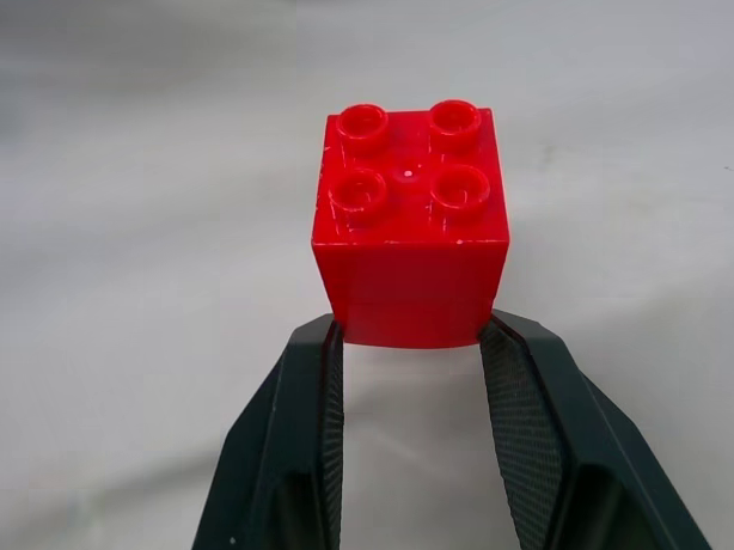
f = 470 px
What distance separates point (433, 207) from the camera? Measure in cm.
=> ~7.7 cm
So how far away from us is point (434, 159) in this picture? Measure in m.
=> ~0.083 m
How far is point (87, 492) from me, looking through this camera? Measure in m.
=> ~0.112 m
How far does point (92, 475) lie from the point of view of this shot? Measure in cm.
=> ~11.4 cm
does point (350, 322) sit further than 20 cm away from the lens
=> no
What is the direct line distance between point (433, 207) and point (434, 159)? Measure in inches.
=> ~0.5 in
